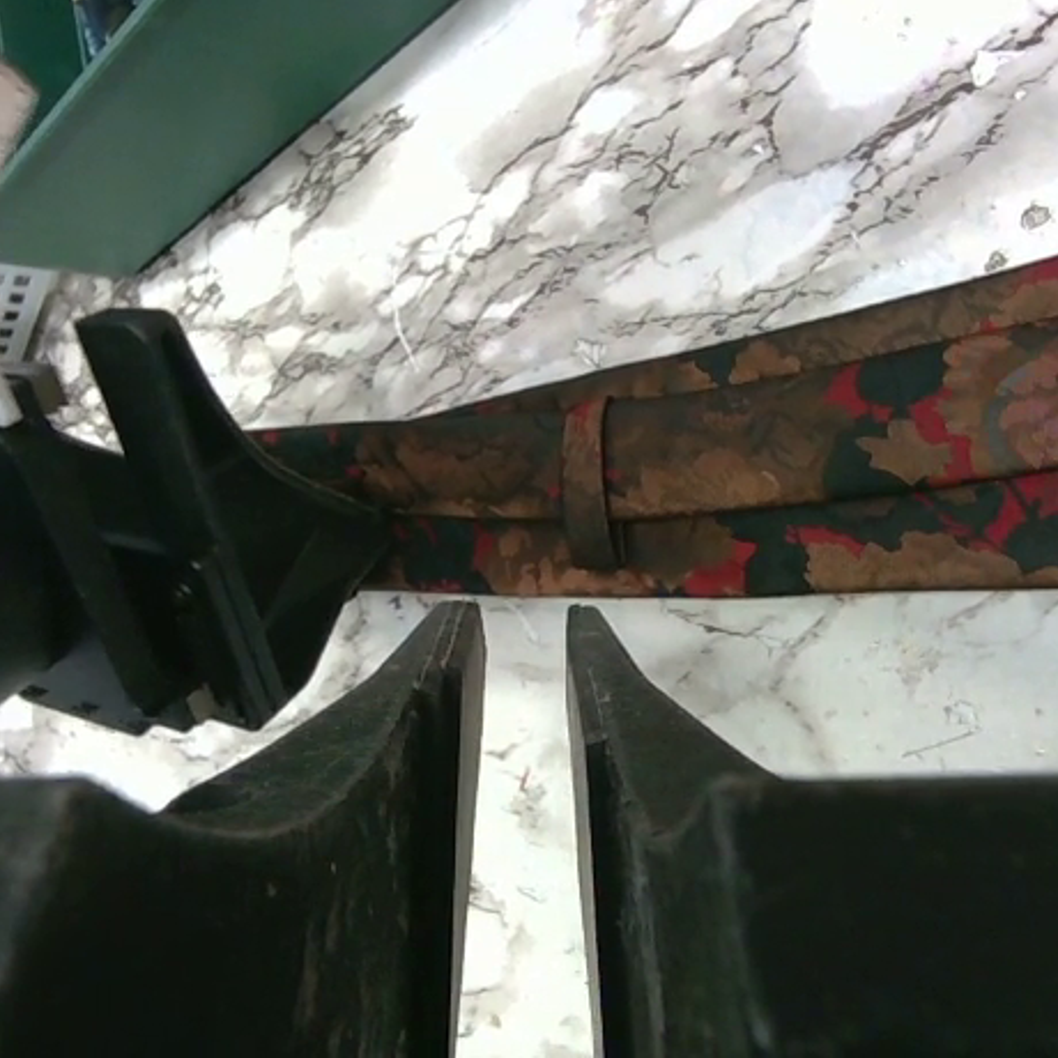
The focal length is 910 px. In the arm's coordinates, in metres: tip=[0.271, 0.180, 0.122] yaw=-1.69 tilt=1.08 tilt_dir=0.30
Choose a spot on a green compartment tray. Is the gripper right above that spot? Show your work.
Green compartment tray: at (249, 44)
Where the gripper would land: (787, 607)
Error right in the picture ≈ -0.150 m
Error up in the picture ≈ 0.182 m
Picture right, in the arm's axes = (cos(yaw), sin(yaw)) = (cos(-1.69), sin(-1.69)) = (-0.119, -0.993)
Picture up, in the arm's axes = (-sin(yaw), cos(yaw)) = (0.993, -0.119)
Move = error right × picture right + error up × picture up = -0.150 × (-0.119, -0.993) + 0.182 × (0.993, -0.119) = (0.199, 0.127) m
Target = tip + move = (0.271, 0.180) + (0.199, 0.127) = (0.470, 0.307) m
Distance to move = √(0.199² + 0.127²) = 0.236 m
Lined up (within 0.02 m)? 0.236 ≥ 0.02, so no
